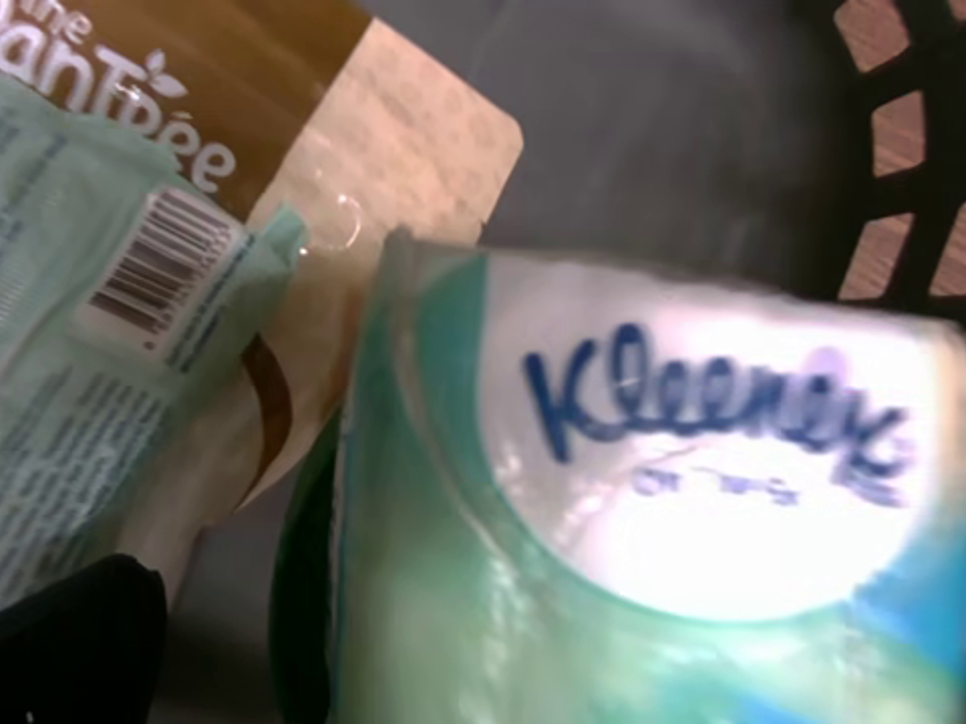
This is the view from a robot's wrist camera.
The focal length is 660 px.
Prompt: Picture this frame reflected across its horizontal center line. On which side of the teal packet at x=49, y=294, left or right, does the Kleenex pack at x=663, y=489 land?
Response: right

Prompt: If the Kleenex pack were stacked directly on top of the teal packet at x=49, y=294, which way would the Kleenex pack have to shift sideways in the image: right or left?
Response: left

Prompt: If the picture were flipped upside down, would the teal packet at x=49, y=294 be below the Kleenex pack?
Response: yes

